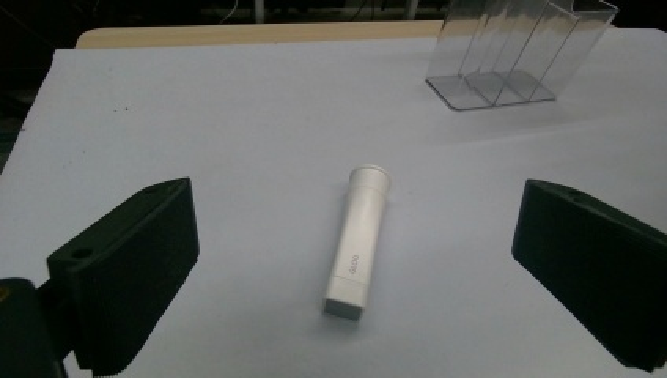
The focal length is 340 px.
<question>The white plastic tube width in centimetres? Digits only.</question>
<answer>1.9</answer>
